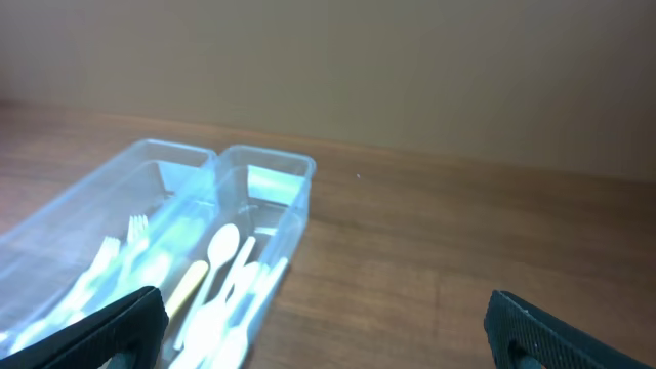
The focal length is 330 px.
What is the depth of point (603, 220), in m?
0.51
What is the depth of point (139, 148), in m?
0.47
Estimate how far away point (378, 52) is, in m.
0.55
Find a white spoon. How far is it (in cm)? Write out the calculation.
Pixel: (223, 244)
Opposite edges: (173, 346), (234, 225)
Span in the image = √((234 − 173)² + (346 − 225)²) = 136 px
True span ≈ 16.7 cm
Distance from the camera = focal length × true span / span in the image = 330 × 16.7 / 136 = 40.5 cm
